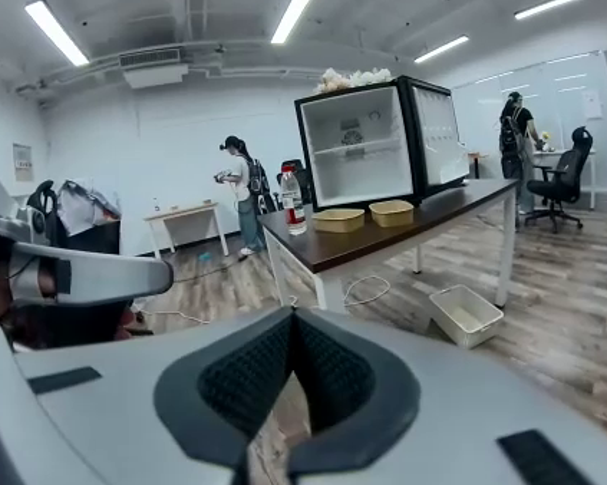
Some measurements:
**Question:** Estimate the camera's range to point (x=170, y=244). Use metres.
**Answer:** ~3.433m.

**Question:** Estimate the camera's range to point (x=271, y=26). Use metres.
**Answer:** ~2.501m.

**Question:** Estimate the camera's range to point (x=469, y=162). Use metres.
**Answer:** ~3.757m.

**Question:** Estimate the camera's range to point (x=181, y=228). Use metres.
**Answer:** ~3.456m.

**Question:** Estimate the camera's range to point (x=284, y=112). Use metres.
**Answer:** ~3.460m.

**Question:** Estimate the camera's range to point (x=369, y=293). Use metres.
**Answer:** ~1.622m.

